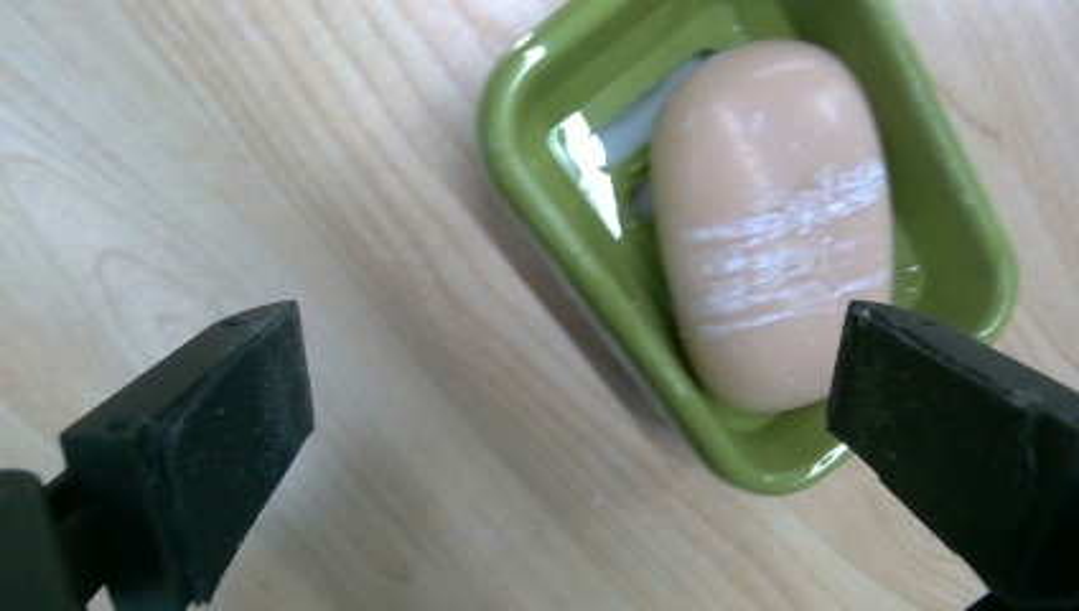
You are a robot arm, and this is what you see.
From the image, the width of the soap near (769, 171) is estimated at 5.6 cm.
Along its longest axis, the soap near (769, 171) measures 8.9 cm.
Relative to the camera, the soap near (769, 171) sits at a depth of 12.5 cm.
